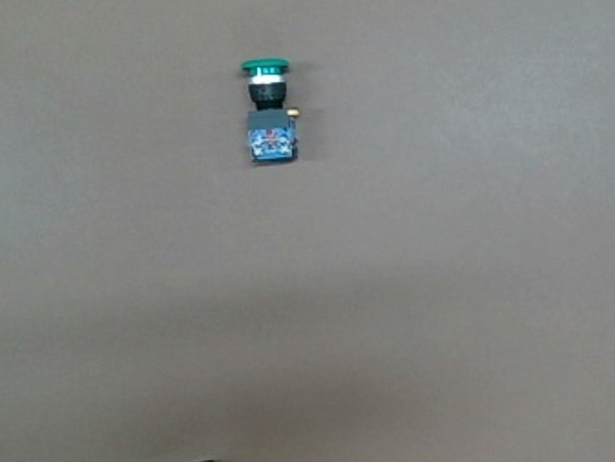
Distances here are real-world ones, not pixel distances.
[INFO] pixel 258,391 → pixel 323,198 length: 7 inches.
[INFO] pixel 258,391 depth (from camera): 24 inches.
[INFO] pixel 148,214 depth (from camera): 24 inches.
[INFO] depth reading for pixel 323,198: 24 inches.
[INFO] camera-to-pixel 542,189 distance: 22 inches.
